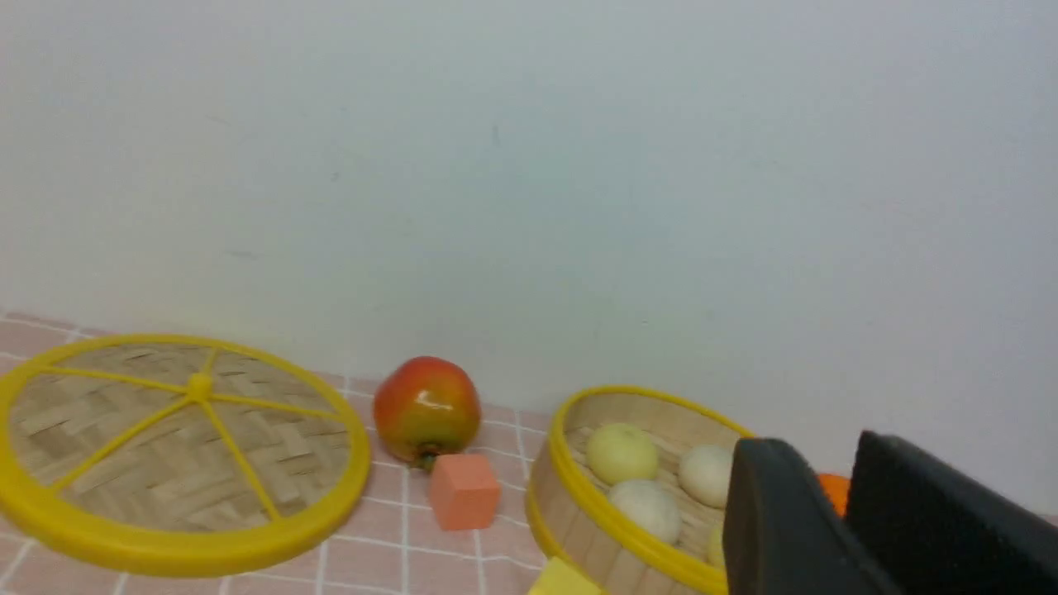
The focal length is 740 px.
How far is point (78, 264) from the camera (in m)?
0.535
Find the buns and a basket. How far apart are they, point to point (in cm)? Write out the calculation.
Buns: pixel (621, 452), depth ≈ 54.6 cm
Basket: pixel (579, 497), depth ≈ 47.6 cm
Difference in the image plane ≈ 3.8 cm
Depth difference = 54.6 − 47.6 = 7.0 cm
Straight-line distance = √(difference in the image plane² + depth difference²) = √(3.8² + 7.0²) = 8.0 cm
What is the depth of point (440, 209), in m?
0.565
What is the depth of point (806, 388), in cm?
70.5
